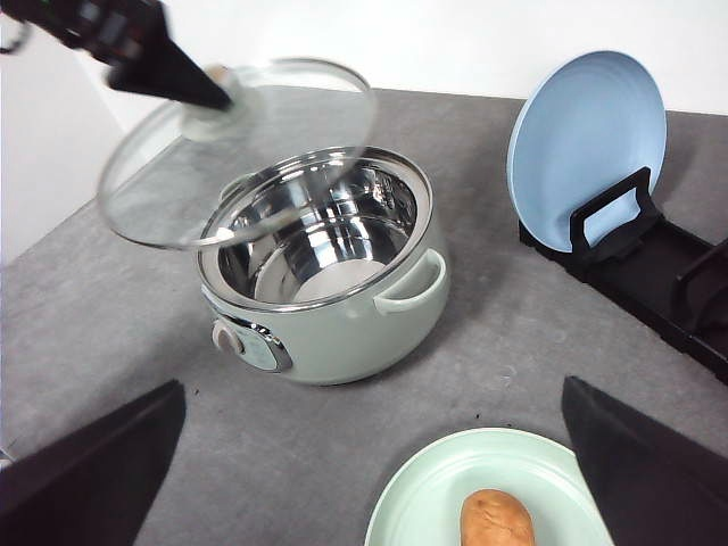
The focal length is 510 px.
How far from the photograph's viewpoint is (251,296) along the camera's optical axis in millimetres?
552

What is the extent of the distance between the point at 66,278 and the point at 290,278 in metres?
0.380

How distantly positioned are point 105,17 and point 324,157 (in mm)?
234

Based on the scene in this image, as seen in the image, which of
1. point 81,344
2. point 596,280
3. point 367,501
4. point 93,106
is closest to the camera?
point 367,501

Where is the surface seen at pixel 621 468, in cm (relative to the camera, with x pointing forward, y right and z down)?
(9.4, 4.5, 3.6)

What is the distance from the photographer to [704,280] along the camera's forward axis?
495 mm

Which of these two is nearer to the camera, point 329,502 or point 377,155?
point 329,502

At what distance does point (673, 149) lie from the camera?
65.2 cm

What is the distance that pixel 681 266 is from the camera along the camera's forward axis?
52.1 cm

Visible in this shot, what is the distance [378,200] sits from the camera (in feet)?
1.890

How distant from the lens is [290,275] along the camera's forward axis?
0.604 meters

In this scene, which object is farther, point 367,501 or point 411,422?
point 411,422

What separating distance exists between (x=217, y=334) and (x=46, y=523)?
420mm

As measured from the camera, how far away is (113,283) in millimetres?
719

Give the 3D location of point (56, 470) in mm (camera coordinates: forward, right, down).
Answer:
(82, -51, 32)

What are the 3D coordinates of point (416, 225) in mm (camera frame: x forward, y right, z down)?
(467, 39, -42)

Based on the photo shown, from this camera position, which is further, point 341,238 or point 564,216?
point 341,238

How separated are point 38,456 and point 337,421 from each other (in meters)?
0.428

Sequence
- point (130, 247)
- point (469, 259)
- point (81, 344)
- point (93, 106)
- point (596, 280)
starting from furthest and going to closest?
point (93, 106)
point (130, 247)
point (81, 344)
point (469, 259)
point (596, 280)

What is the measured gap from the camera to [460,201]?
0.678 m

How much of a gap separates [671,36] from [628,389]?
0.468 metres

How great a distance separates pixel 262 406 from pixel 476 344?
8.94 inches

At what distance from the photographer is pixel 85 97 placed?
1266 mm
